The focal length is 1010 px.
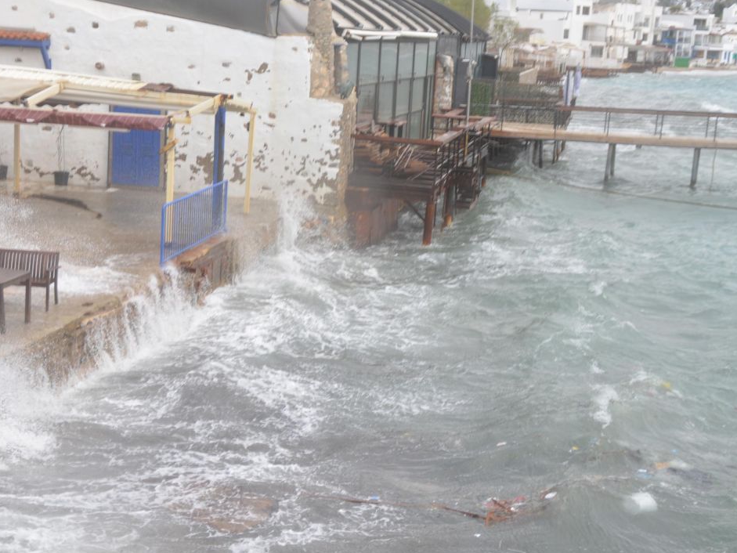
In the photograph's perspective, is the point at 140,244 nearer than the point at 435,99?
Yes

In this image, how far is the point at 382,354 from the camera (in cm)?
1471

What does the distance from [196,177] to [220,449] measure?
11174 millimetres

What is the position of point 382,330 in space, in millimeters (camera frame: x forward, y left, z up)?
(16018, -222, -846)

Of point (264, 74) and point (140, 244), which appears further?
point (264, 74)

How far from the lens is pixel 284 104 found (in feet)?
68.5

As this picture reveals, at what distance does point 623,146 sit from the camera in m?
51.3

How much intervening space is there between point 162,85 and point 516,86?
35.0 meters

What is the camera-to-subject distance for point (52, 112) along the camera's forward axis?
1524cm

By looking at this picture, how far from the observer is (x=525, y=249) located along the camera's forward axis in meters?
23.6

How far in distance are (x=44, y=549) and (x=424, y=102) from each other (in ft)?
78.2

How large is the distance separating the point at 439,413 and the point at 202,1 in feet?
38.4

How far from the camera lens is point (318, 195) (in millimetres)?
21173

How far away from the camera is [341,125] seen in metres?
20.9

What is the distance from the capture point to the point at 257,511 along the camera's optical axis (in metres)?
9.51

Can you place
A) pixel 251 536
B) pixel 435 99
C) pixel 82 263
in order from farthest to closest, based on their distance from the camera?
pixel 435 99 > pixel 82 263 > pixel 251 536

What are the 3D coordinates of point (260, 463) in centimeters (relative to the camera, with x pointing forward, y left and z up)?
(1062, 113, -196)

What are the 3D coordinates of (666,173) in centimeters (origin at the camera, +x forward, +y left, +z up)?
(4121, -1198, 415)

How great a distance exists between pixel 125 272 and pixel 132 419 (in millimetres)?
3686

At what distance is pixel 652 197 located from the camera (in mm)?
34200

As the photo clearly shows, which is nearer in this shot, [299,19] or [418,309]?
[418,309]

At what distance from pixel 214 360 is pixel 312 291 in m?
4.40

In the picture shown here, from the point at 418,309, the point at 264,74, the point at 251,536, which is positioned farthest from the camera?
the point at 264,74
